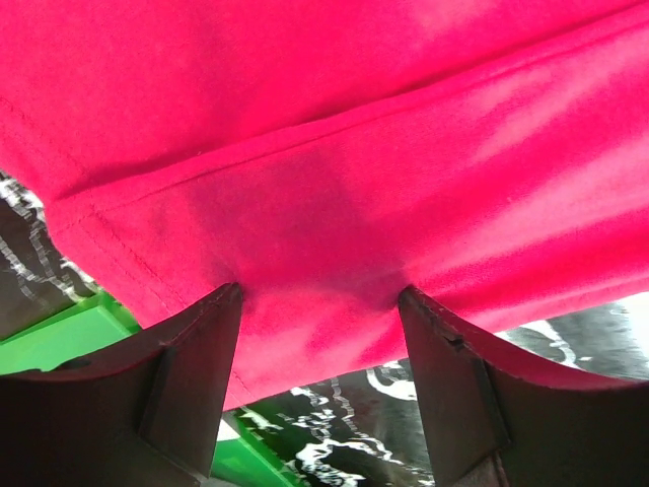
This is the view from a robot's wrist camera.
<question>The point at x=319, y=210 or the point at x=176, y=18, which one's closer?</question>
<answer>the point at x=176, y=18</answer>
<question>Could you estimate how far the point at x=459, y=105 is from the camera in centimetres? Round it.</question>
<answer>about 11 cm</answer>
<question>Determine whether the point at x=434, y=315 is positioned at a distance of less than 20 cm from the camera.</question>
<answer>yep</answer>
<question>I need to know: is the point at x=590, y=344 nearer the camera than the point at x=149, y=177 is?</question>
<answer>nope</answer>
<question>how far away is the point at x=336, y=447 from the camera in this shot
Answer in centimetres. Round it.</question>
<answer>about 22 cm</answer>
